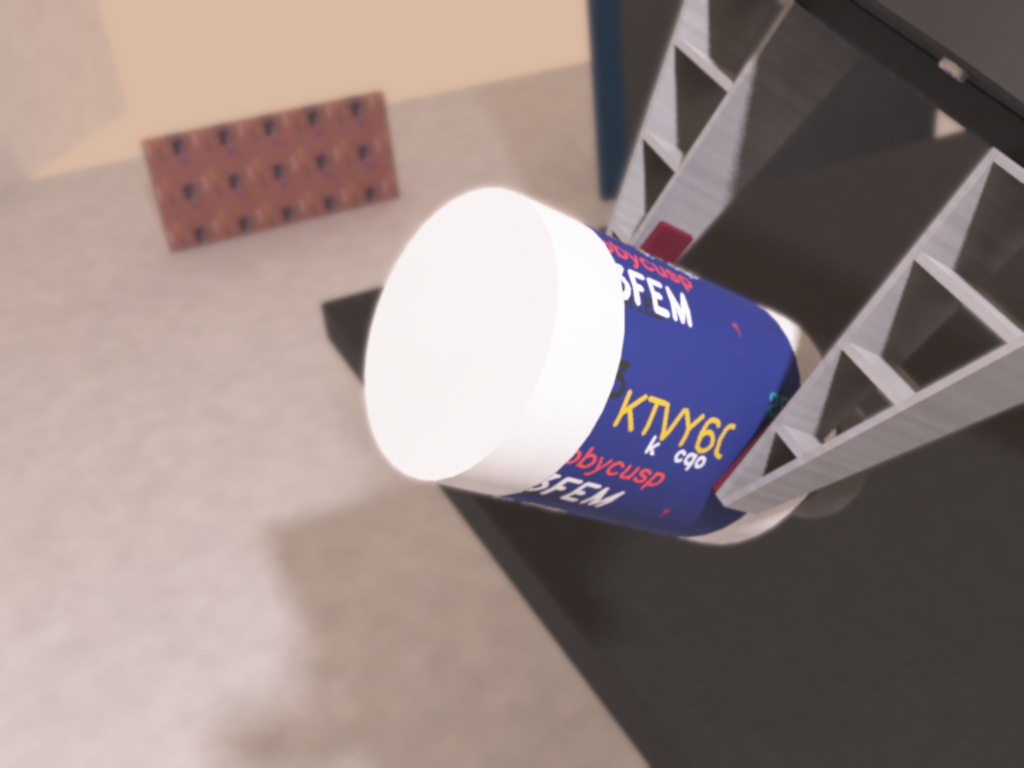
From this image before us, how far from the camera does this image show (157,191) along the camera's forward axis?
3.189 m

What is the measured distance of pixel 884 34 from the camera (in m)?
0.194

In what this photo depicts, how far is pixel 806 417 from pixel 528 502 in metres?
0.051

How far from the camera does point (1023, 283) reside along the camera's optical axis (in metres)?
0.666

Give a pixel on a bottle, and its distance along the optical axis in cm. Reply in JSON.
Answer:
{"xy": [579, 373], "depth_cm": 17.3}

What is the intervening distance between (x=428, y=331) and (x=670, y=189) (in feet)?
0.208

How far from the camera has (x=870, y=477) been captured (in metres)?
0.509

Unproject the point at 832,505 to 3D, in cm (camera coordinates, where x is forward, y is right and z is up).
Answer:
(24.7, 7.1, -2.7)

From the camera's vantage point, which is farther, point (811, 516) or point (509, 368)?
point (811, 516)

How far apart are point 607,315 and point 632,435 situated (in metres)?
0.022

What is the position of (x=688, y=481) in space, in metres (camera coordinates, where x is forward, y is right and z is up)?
(0.199, 0.032, -0.018)

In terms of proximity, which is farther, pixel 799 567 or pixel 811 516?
pixel 799 567

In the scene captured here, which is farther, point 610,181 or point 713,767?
point 610,181

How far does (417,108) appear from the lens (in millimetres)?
4455

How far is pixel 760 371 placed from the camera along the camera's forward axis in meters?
0.203

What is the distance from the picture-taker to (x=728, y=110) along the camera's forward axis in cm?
21.7

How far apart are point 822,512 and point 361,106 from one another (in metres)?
3.250

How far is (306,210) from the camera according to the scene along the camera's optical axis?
3398mm
